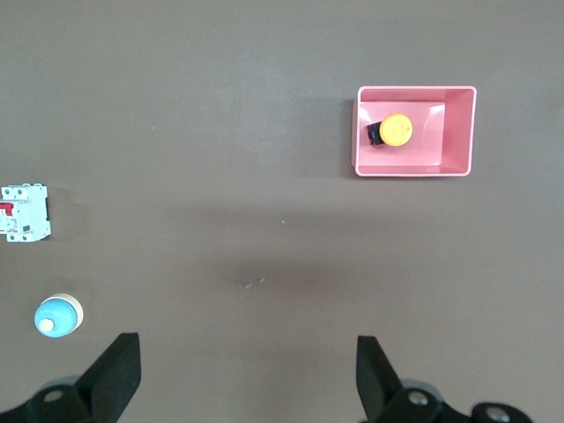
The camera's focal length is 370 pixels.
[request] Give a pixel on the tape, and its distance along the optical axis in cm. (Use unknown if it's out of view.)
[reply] unknown
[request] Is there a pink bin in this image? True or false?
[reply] true
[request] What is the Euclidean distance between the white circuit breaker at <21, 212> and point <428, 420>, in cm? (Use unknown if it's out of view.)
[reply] Roughly 55.2 cm in a straight line.
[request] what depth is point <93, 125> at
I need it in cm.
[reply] It's 52.0 cm away.
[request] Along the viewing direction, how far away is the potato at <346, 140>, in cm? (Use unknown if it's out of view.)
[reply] unknown
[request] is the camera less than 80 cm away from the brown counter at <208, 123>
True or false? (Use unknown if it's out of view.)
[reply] true
